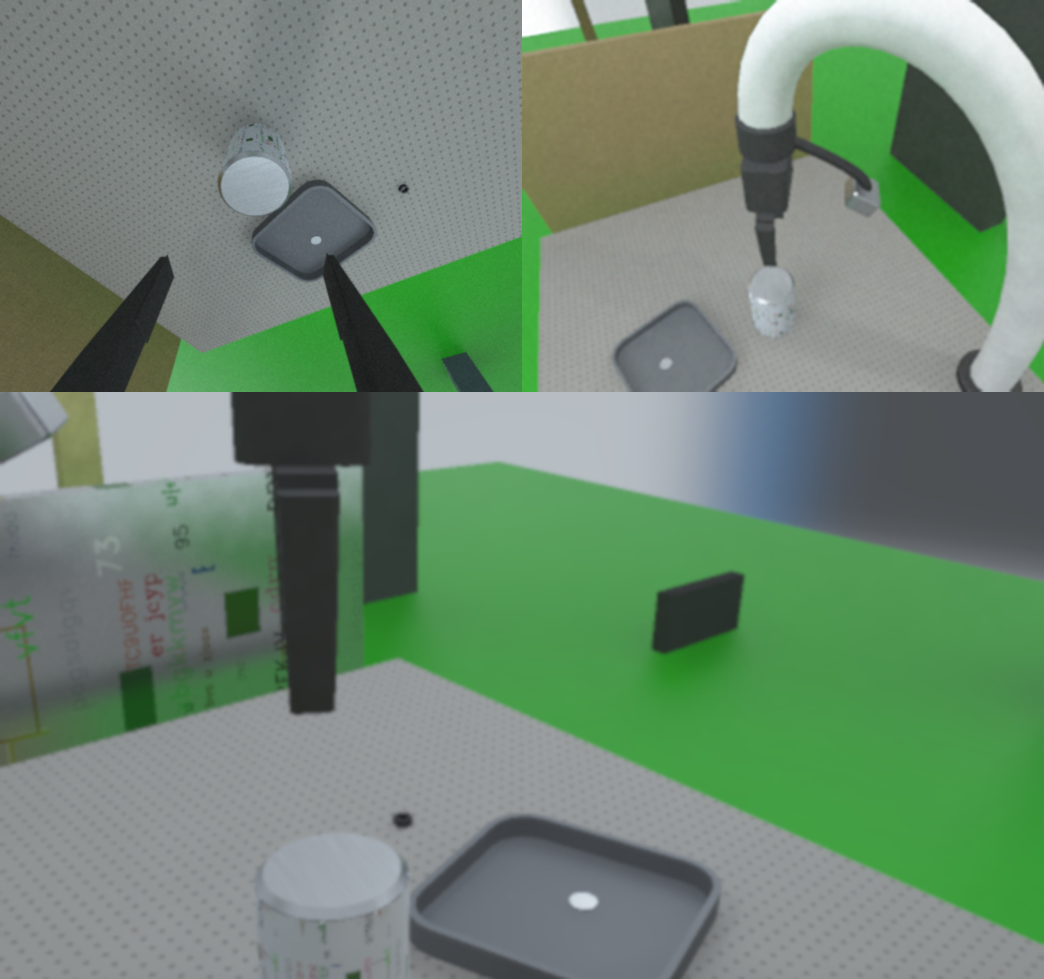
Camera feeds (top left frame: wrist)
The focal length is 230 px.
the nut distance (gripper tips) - 321mm
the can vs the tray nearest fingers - the can
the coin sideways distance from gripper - right by 98mm
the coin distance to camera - 398mm
